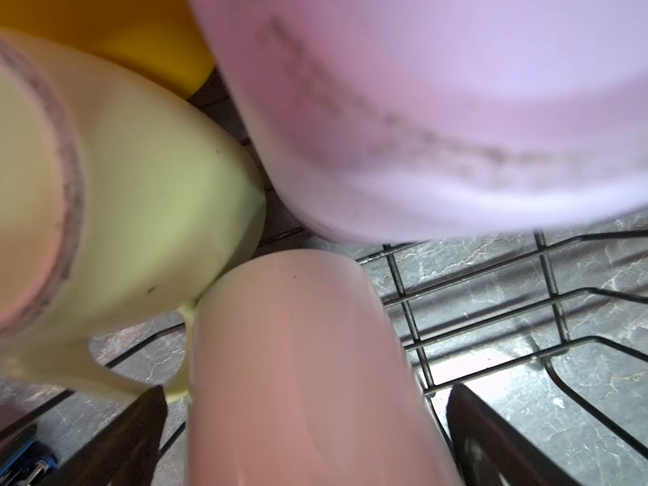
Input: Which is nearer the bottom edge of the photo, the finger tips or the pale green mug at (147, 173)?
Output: The finger tips
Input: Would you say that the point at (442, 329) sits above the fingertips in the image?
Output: Yes
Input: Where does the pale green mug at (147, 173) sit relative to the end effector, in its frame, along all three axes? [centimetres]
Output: Left: 3.6 cm, up: 7.0 cm and forward: 0.6 cm
